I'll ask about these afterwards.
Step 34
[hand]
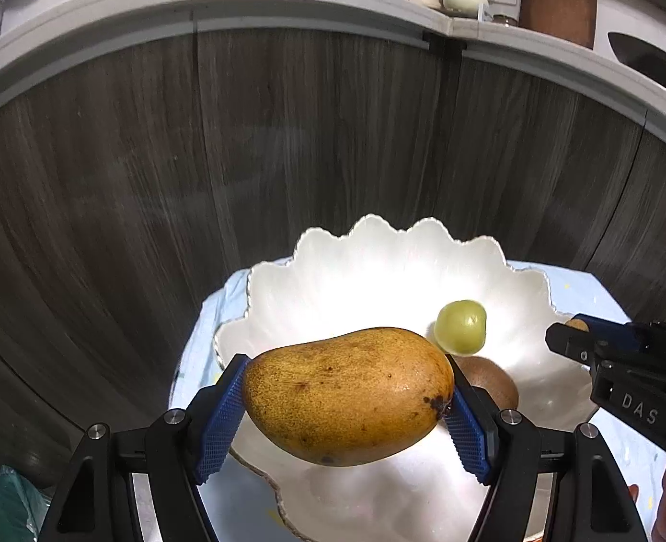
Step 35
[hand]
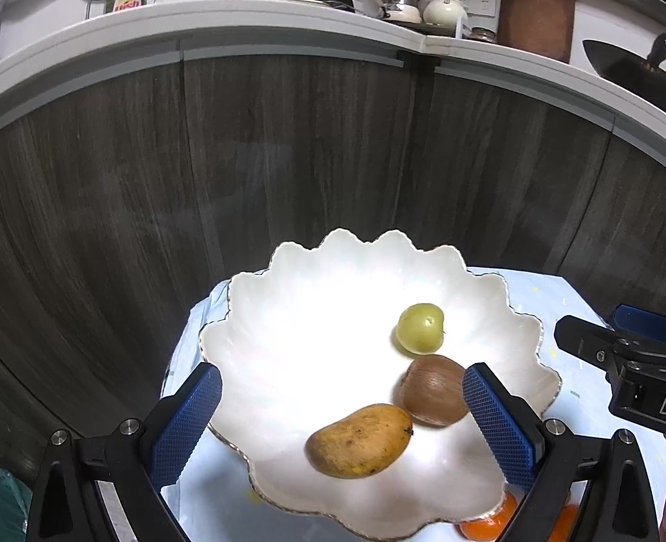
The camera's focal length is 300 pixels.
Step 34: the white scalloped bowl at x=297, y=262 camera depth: 24.1 cm
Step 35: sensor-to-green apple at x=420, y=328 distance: 24.3 cm
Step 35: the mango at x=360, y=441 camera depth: 16.8 cm
